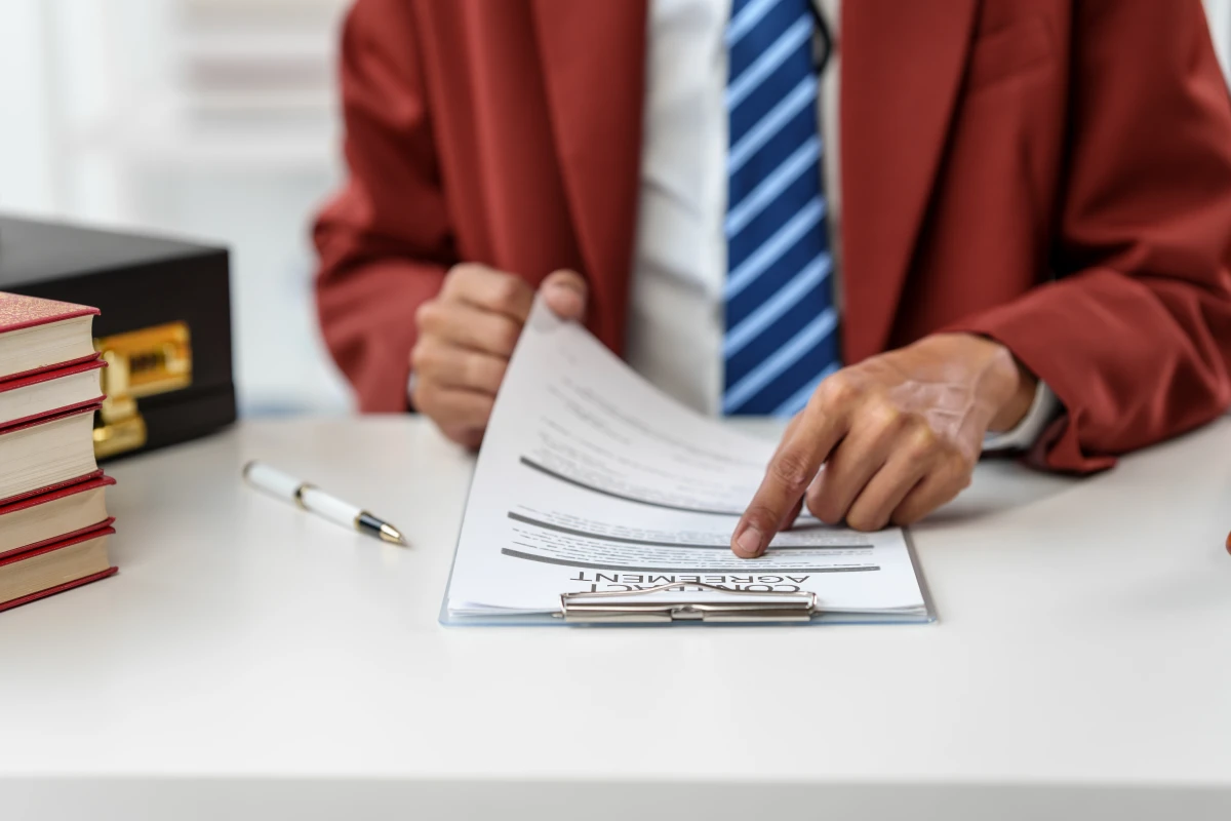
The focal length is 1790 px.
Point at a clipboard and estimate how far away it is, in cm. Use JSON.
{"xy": [690, 607], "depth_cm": 81.9}
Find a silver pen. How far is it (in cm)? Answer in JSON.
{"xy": [319, 502], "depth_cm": 95.4}
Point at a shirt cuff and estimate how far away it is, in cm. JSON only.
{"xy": [1027, 424], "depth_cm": 103.1}
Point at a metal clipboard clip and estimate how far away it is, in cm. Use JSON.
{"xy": [685, 607], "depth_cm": 81.9}
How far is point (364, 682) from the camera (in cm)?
77.3
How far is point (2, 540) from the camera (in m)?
0.83
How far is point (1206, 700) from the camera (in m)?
0.75
